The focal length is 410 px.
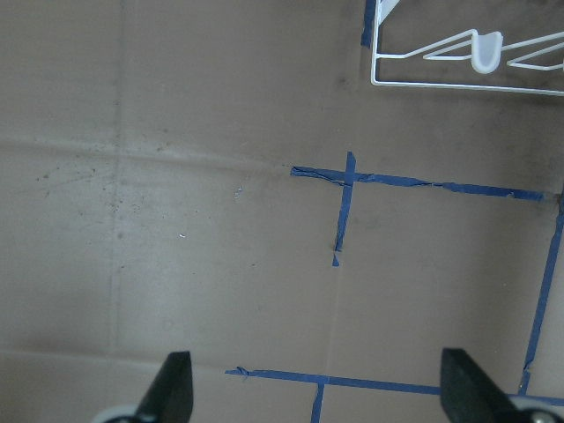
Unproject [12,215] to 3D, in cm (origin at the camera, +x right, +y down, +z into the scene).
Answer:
(-30.1, 0.4, 45.3)

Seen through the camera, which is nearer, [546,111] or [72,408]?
[546,111]

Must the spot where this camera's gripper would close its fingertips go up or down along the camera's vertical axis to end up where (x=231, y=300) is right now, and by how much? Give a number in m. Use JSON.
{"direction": "down", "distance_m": 0.043}

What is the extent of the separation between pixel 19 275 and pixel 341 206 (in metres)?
0.372

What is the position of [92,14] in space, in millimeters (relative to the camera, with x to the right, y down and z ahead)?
(-196, -203, 420)

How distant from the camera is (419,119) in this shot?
0.436m

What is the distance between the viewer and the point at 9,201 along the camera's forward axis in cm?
45.1

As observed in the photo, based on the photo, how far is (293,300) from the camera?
46.8 cm

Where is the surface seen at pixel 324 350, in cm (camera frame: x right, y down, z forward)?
(4.8, 16.2, 47.7)

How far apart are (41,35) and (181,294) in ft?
1.023

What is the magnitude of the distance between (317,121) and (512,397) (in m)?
0.400

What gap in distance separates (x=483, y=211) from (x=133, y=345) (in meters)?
0.426

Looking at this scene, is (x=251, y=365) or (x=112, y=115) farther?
(x=251, y=365)

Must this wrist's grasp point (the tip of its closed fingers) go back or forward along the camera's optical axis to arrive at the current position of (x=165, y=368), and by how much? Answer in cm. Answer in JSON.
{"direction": "back", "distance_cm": 2.9}

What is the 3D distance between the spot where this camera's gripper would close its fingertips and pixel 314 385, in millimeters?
357

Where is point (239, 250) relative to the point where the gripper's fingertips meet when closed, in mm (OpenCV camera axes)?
(-62, -14, 299)

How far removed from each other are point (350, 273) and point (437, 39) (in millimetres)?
265

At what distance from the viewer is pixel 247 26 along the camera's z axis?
42.1cm

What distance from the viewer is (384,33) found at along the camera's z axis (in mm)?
421

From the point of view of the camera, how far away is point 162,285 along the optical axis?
46.6 cm

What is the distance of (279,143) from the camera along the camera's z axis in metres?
0.440

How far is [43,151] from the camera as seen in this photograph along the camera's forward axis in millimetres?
442

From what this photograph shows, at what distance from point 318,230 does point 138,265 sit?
0.206 m

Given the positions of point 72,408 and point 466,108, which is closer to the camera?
point 466,108

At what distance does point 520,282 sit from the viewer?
0.463 meters
